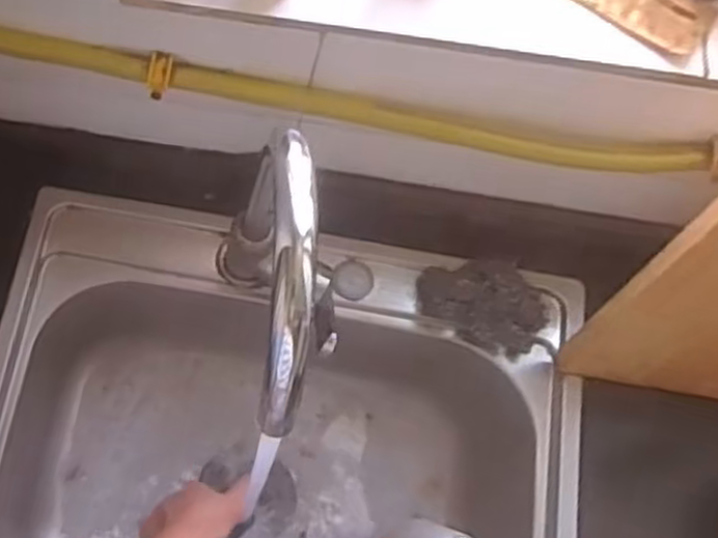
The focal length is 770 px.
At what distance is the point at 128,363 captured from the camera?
0.850 metres

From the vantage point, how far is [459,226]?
0.832 metres

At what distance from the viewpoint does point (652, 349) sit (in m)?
0.736

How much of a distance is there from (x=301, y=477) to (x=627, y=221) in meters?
0.418

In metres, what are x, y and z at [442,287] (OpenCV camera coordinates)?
(0.067, 0.019, 0.755)

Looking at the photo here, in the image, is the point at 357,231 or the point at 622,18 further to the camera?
the point at 357,231

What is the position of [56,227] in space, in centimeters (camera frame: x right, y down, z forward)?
(-30.2, -4.2, 72.2)

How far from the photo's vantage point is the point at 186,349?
0.871 meters

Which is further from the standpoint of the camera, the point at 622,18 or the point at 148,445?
the point at 148,445

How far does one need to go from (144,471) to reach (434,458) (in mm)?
330

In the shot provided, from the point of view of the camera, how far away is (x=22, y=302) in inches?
27.00

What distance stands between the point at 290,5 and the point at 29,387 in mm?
418

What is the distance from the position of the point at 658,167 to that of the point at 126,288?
1.719 feet

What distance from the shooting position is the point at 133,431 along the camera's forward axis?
841 mm

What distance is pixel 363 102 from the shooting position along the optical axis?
66.0cm

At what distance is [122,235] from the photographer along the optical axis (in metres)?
0.759

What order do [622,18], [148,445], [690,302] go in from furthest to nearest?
[148,445], [690,302], [622,18]

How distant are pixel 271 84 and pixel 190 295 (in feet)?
1.058

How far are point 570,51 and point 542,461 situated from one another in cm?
36.1

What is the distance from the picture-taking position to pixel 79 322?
80.4 cm

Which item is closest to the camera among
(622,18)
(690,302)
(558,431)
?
(622,18)

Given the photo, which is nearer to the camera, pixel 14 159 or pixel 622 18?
pixel 622 18

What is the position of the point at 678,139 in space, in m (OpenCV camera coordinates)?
(0.228, -0.095, 0.674)
